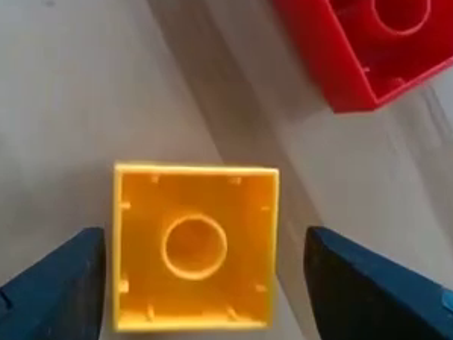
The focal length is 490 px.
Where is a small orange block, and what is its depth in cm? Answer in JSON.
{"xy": [193, 275], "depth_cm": 9.7}
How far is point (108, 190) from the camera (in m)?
0.116
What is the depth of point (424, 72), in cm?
9.7
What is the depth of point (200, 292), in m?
0.099
